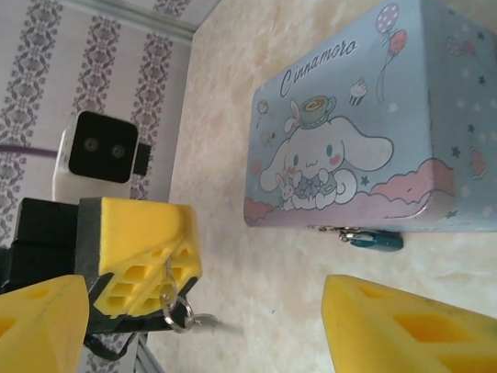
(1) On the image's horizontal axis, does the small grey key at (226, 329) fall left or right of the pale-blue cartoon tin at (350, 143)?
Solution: Left
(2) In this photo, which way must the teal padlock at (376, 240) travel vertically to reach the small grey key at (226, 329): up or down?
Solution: Down
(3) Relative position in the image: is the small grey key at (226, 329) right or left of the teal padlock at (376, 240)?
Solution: Left
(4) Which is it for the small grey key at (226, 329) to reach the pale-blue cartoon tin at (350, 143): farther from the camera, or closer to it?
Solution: Closer
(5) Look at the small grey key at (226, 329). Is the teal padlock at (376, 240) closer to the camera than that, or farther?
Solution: Closer
